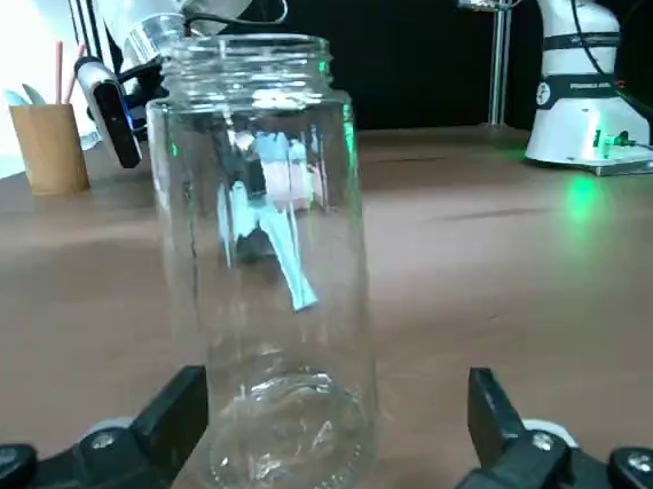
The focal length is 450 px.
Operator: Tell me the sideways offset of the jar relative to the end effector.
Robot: 27 millimetres left
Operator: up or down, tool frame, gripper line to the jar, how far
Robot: 78 millimetres up
